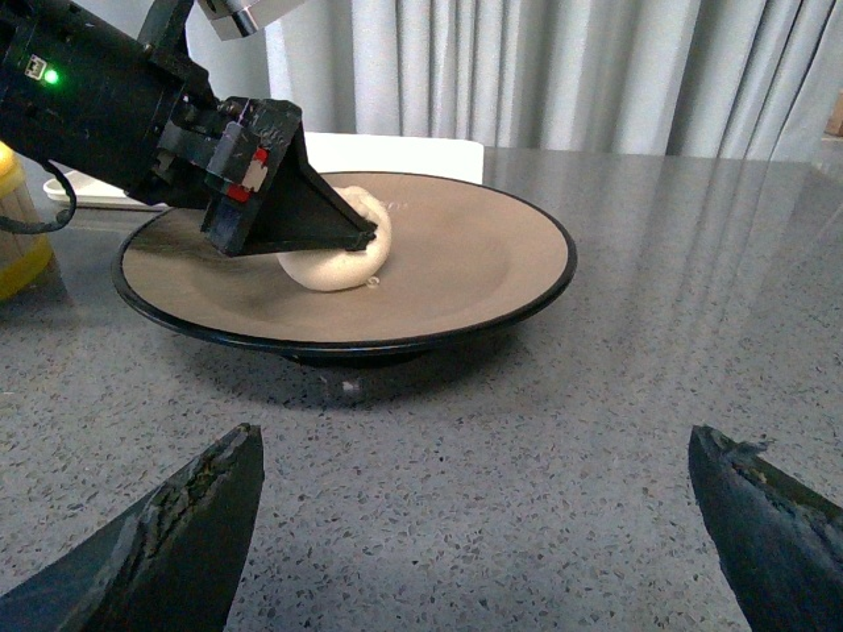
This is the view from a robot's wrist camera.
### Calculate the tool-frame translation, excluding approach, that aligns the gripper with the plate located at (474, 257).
right: 2.1 centimeters / down: 4.8 centimeters

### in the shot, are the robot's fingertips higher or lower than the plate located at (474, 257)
lower

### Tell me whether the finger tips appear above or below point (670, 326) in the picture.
below

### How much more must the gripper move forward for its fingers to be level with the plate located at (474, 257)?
20.1 centimeters

